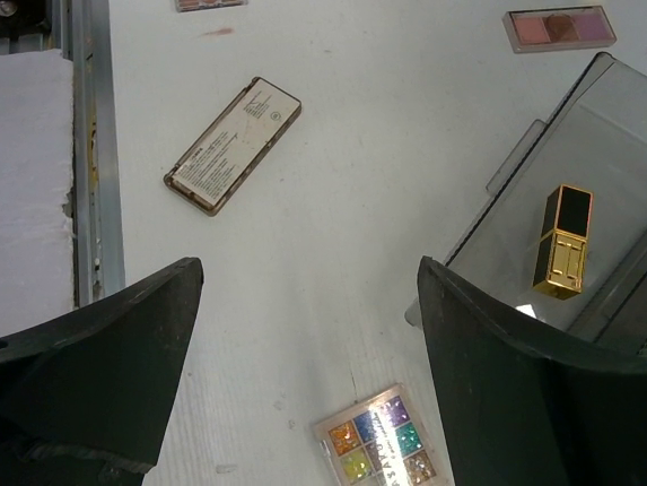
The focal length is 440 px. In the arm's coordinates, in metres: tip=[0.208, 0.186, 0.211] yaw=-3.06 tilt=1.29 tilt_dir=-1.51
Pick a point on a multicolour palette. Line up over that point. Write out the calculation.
Multicolour palette: at (376, 445)
Going straight down, the gripper lands at: (298, 346)
Error right in the picture ≈ 0.055 m
Error up in the picture ≈ -0.067 m
Picture right, in the arm's axes = (cos(yaw), sin(yaw)) = (cos(-3.06), sin(-3.06)) = (-0.997, -0.082)
Picture up, in the arm's axes = (-sin(yaw), cos(yaw)) = (0.082, -0.997)
Move = error right × picture right + error up × picture up = 0.055 × (-0.997, -0.082) + (-0.067) × (0.082, -0.997) = (-0.060, 0.062) m
New position = tip + move = (0.208, 0.186) + (-0.060, 0.062) = (0.148, 0.248) m
Length of the move = √((-0.060)² + 0.062²) = 0.086 m
Lined up before moving (within 0.02 m)? 0.086 ≥ 0.02, so no
